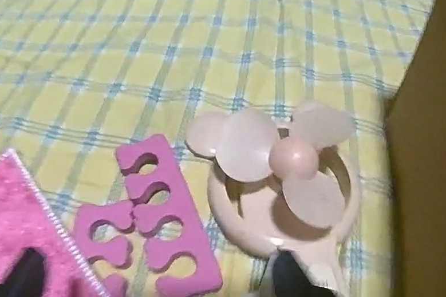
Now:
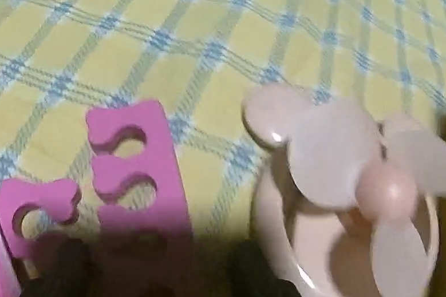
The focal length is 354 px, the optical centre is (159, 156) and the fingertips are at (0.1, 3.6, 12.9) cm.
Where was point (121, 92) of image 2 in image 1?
[135, 135]
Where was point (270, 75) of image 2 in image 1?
[238, 102]
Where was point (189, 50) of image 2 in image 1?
[177, 97]
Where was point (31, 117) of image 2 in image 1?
[75, 163]
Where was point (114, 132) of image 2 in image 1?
[136, 159]
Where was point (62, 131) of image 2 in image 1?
[100, 168]
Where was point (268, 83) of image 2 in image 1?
[237, 108]
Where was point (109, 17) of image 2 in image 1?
[115, 83]
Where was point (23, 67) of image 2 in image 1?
[60, 130]
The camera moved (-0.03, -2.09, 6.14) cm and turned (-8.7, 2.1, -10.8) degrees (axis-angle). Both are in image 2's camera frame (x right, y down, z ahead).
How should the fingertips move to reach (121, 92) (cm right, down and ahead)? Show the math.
Match in image 1: (135, 135)
Lens distortion: small
Corrected for the turn = (135, 135) rotated by (8.7, -2.1, 10.8) degrees = (131, 75)
Shift in y = 75 - 92 = -17 px
Pixels from centre = 75 - 156 = -81 px
Depth = (focal length × move down - pixels from centre × move ahead) / shift = (354 × (-2.09) - (-81) × 6.14) / (-17) = (-739.86 - (-497.34)) / (-17) = -242.52 / (-17) = 14.3 cm
Right of the camera = (x - centre x) × depth / focal length = (121 - 159) × 14.3 / 354 = -1.5 cm
Down from the camera = (y - centre y) × depth / focal length = (92 - 156) × 14.3 / 354 = -2.6 cm
From the fingertips = (right, down, depth) - fingertips = (-1.5, -2.6, 14.3) - (0.1, 3.6, 12.9) = (-1.6, -6.2, 1.4) cm
If I closed now, would that point be between the fingertips? no
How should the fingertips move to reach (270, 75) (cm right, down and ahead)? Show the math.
Match in image 1: (238, 102)
Lens distortion: too large to triangulate
Depth ≈ 15.6 cm
Right of the camera ≈ 5.2 cm
Down from the camera ≈ -3.8 cm
From the fingertips = (right, down, depth) - fingertips = (5.2, -3.8, 15.6) - (0.1, 3.6, 12.9) = (5.1, -7.4, 2.7) cm
If I closed now, would that point be between the fingertips? no
